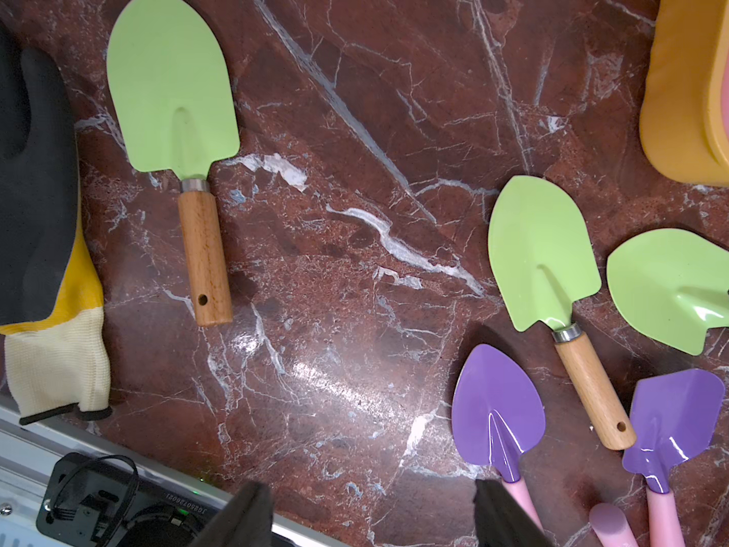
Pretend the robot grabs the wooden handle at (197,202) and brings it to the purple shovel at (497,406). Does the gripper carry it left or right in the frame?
right
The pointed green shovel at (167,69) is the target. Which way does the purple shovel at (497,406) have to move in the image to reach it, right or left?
left
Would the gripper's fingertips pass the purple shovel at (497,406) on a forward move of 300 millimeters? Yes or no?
yes
